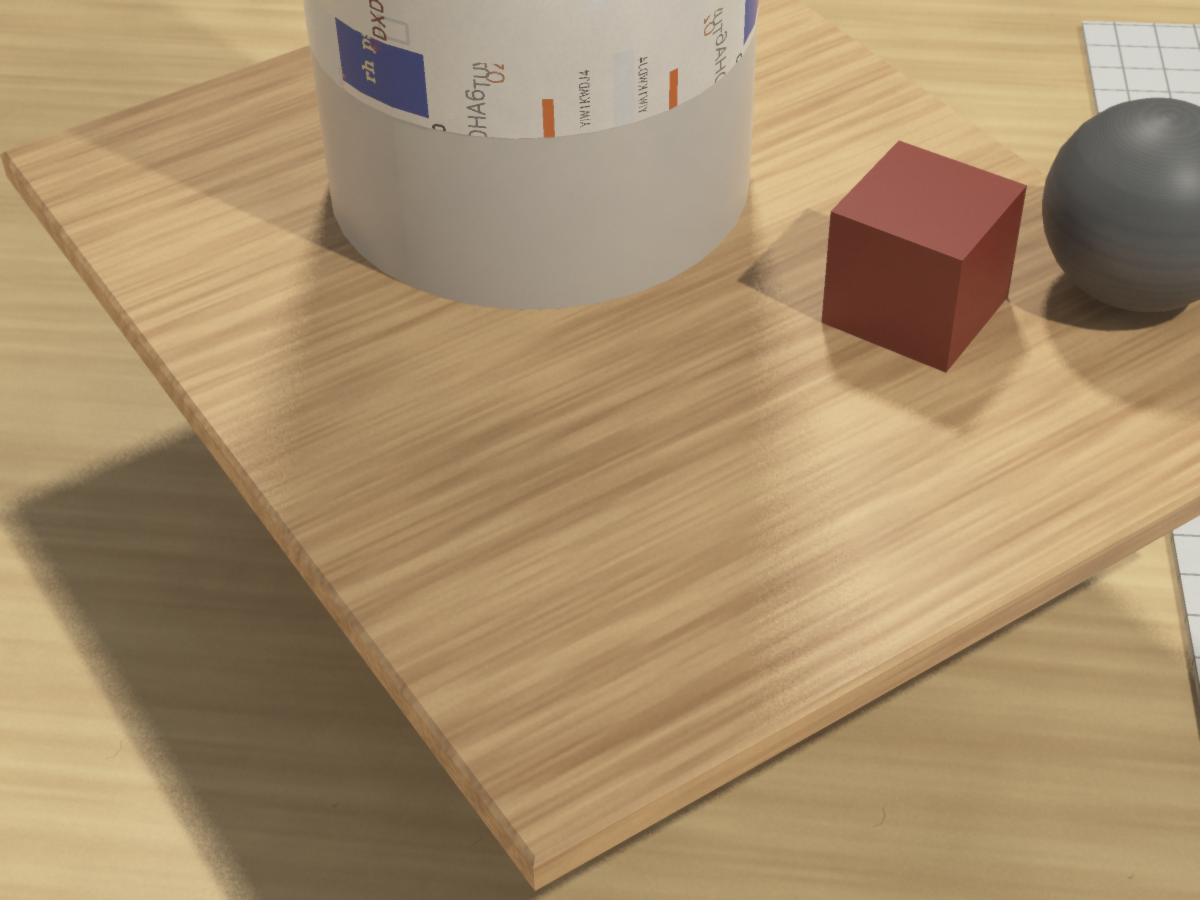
Query: Is the point at <1103, 550> nearer than 0.74 m to the camera or not? Return a boolean.
Result: True
Query: Tell me the distance between the camera and the cube @ <921, 254>. Measure in m. Number only.
Result: 0.344
Query: What's the distance from my viewpoint to the ball @ <1129, 205> (m)? Number only.
Result: 0.344
Query: Judging from the image, how far is the cube @ <921, 254> from the ball @ <1129, 205> (m)? Number only.
Result: 0.038
Query: Between the point at <645, 658> and the point at <291, 751>, what's closest to the camera?
Result: point at <645, 658>
Query: Which of the two, the point at <1026, 168> or the point at <414, 443>, is further from the camera?
Result: point at <1026, 168>
